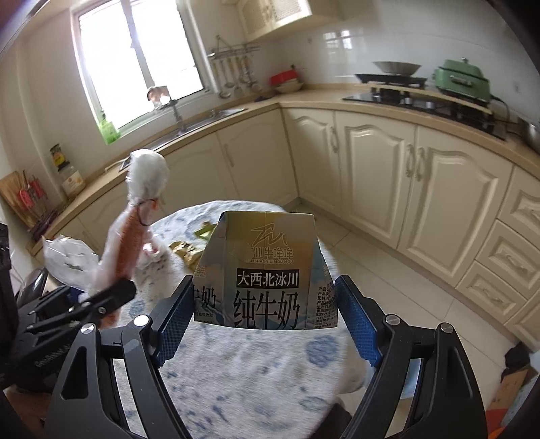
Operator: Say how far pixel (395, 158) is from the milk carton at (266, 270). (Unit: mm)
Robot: 878
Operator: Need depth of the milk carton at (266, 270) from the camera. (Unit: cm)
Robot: 10.5
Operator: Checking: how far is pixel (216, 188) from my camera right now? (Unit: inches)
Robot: 45.7
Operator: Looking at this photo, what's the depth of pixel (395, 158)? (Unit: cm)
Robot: 72.6
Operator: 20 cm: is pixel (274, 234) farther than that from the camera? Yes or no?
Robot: No
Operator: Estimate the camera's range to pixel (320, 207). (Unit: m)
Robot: 1.413
